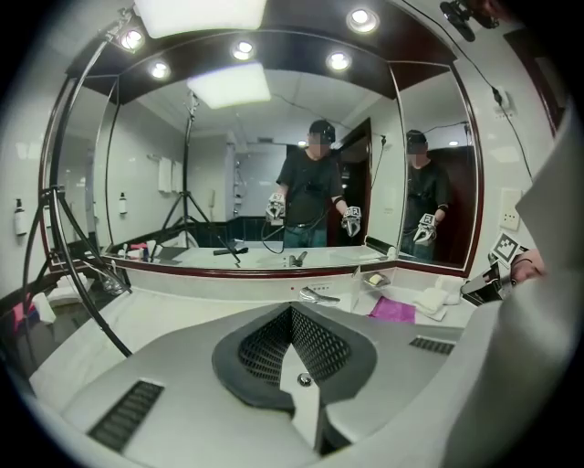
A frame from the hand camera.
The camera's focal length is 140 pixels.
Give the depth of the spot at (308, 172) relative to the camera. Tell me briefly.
The spot at (308, 172) sits 0.96m from the camera.
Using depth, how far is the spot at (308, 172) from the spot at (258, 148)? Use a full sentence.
In the real scene, the spot at (308, 172) and the spot at (258, 148) are separated by 1.69m, point to point.
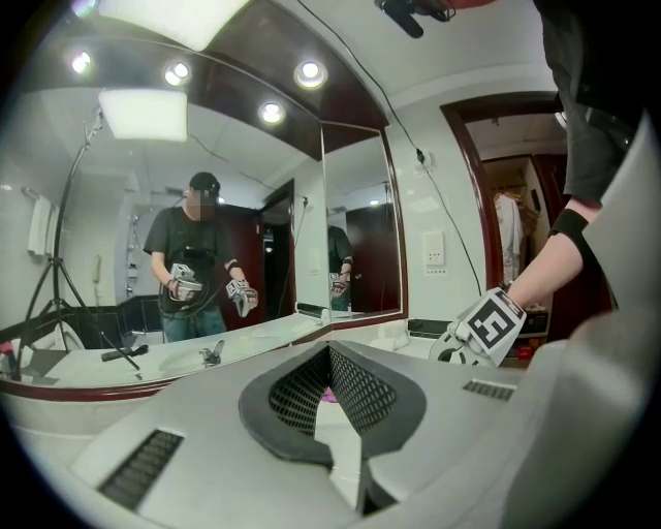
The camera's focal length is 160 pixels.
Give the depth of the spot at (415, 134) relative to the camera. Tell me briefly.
The spot at (415, 134) sits 0.62m from the camera.
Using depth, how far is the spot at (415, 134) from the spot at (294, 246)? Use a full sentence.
In the real scene, the spot at (415, 134) and the spot at (294, 246) are separated by 1.11m, point to point.
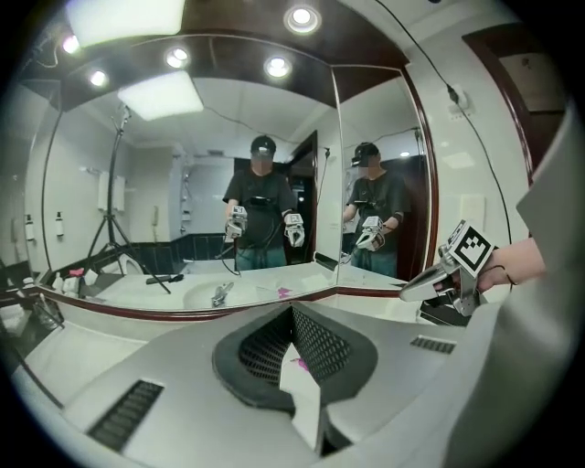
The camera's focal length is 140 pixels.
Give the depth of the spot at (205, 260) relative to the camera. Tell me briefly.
The spot at (205, 260) sits 2.23m from the camera.
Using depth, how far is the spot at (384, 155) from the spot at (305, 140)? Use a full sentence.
In the real scene, the spot at (384, 155) and the spot at (305, 140) are separated by 0.86m, point to point.
